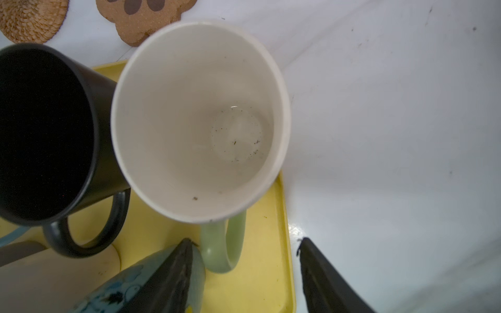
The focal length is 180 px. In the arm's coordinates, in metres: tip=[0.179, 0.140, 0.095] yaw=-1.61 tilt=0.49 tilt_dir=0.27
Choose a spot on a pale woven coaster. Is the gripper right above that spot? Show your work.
Pale woven coaster: at (37, 29)
Where the gripper would land: (255, 201)
Gap right in the image: about -0.259 m
Gap up in the image: about 0.184 m
Image right, in the arm's axes = (cos(yaw), sin(yaw)) = (cos(-1.61), sin(-1.61)) = (-0.039, -0.999)
Image up, in the arm's axes = (-sin(yaw), cos(yaw)) = (0.999, -0.039)
Move = gap right * image right + gap up * image up = -0.259 * (-0.039, -0.999) + 0.184 * (0.999, -0.039) = (0.194, 0.252) m
Goal = tip + move = (0.179, 0.140) + (0.194, 0.252) = (0.373, 0.392) m
Distance to move = sqrt(0.194^2 + 0.252^2) = 0.318 m
Lined up (within 0.02 m)? 0.318 >= 0.02, so no
